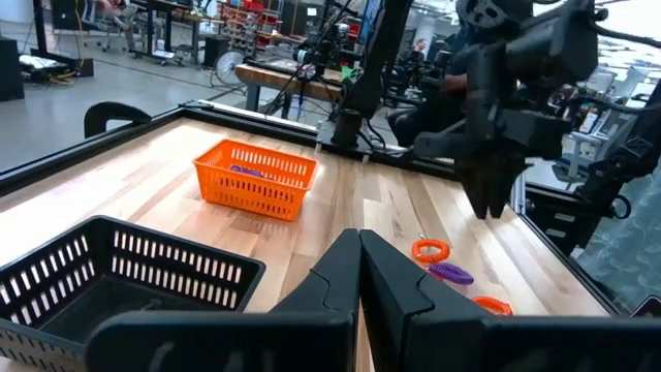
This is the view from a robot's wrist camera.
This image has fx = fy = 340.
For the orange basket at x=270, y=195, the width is fourteen centimetres.
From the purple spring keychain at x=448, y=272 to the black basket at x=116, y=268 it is thirty-five centimetres.
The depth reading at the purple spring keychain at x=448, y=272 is forty centimetres.
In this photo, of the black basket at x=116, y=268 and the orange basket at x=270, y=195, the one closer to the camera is the black basket.
